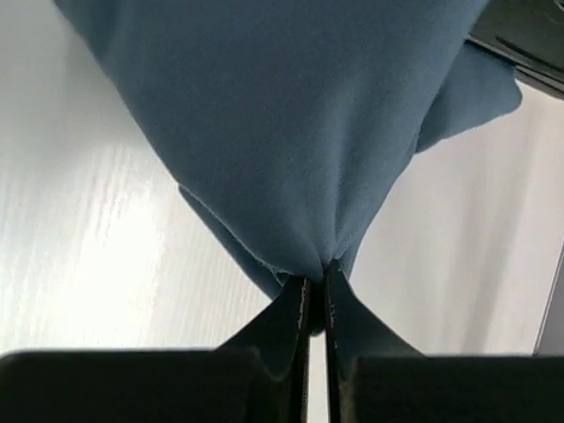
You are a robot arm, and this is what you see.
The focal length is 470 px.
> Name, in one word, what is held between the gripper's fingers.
Cloth
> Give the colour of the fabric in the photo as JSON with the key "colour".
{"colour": "blue"}
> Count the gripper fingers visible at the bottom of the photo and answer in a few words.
Two gripper fingers
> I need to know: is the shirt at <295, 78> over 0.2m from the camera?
Nope
